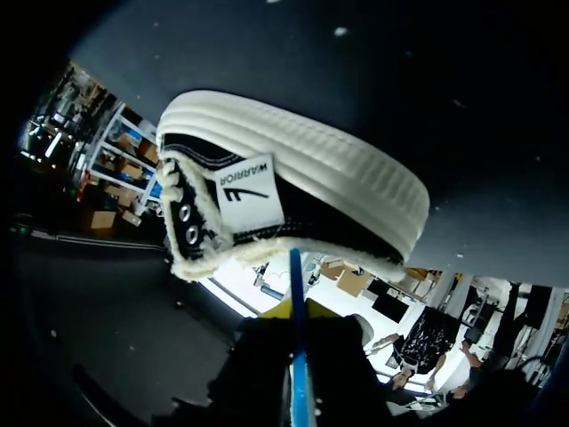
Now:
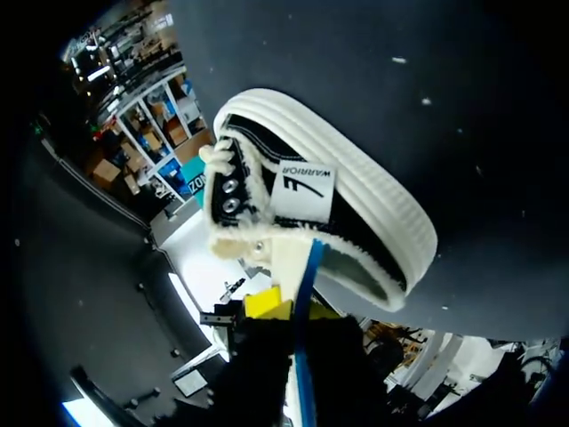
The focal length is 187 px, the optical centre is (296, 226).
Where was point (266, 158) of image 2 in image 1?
[205, 169]
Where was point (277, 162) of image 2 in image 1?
[216, 169]
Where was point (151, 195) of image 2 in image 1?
[153, 218]
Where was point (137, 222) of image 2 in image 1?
[151, 248]
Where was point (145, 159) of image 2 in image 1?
[133, 190]
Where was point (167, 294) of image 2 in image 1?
[206, 300]
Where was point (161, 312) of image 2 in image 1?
[206, 319]
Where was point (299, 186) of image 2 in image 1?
[241, 194]
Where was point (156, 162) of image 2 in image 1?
[144, 187]
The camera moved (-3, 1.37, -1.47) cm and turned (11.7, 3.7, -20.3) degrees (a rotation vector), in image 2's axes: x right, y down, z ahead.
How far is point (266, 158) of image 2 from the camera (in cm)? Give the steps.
Same point in image 1: (205, 169)
Lens distortion: too large to triangulate
Estimated depth: about 12.2 cm
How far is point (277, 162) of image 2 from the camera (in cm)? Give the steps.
Same point in image 1: (216, 169)
Lens distortion: too large to triangulate
Estimated depth: about 11.8 cm
